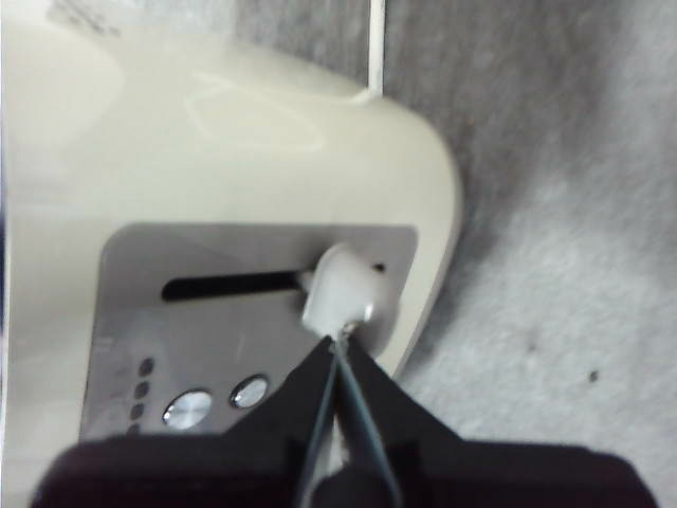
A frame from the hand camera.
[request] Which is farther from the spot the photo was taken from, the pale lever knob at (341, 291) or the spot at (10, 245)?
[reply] The pale lever knob at (341, 291)
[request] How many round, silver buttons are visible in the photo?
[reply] Two round, silver buttons are visible.
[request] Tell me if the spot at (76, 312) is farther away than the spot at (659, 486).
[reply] No
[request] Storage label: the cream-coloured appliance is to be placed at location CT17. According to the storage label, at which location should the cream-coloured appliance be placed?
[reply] Location CT17
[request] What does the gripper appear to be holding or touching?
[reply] The gripper's tips appear to be touching the pale lever knob of a cream-coloured appliance.
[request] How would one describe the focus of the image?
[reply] The image is somewhat blurry, with soft edges and little fine detail.
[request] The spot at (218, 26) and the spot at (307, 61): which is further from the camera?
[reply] The spot at (218, 26)
